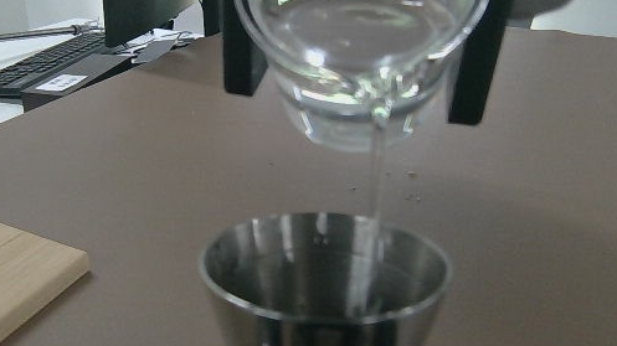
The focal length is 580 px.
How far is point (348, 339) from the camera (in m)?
0.102
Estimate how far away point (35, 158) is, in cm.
61.6
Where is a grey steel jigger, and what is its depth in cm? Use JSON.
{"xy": [324, 298], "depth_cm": 12.6}
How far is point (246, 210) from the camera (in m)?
0.518
